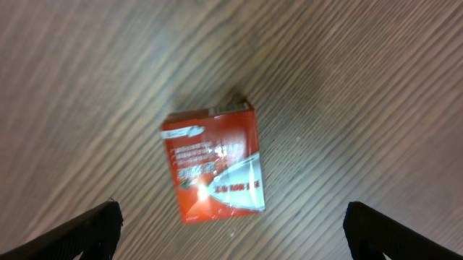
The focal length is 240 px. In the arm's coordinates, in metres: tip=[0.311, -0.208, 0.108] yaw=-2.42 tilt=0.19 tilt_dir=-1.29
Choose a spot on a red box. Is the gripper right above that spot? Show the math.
Red box: at (210, 136)
Spot straight below the gripper: (220, 145)
Gap right in the image ≈ -0.008 m
Gap up in the image ≈ 0.007 m
Image right, in the arm's axes = (cos(yaw), sin(yaw)) = (cos(-2.42), sin(-2.42)) = (-0.751, -0.661)
Image up, in the arm's axes = (-sin(yaw), cos(yaw)) = (0.661, -0.751)
Move = gap right · image right + gap up · image up = -0.008 · (-0.751, -0.661) + 0.007 · (0.661, -0.751) = (0.011, 0.000) m
New position = tip + move = (0.311, -0.208) + (0.011, 0.000) = (0.322, -0.208) m
Distance to move = √(0.011² + 0.000²) = 0.011 m
Lined up (within 0.02 m)? 0.011 < 0.02, so yes
